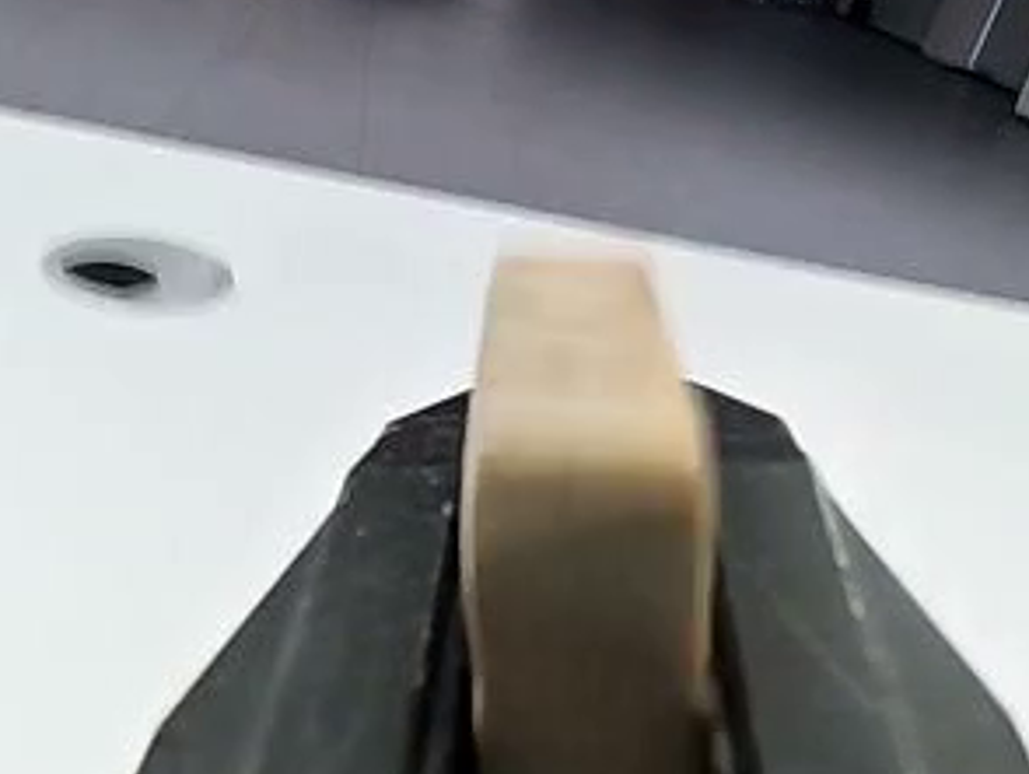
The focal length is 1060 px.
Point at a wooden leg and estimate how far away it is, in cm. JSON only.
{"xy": [589, 495], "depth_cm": 5.9}
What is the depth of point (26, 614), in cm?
21.1
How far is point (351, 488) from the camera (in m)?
0.076
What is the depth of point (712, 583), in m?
0.068
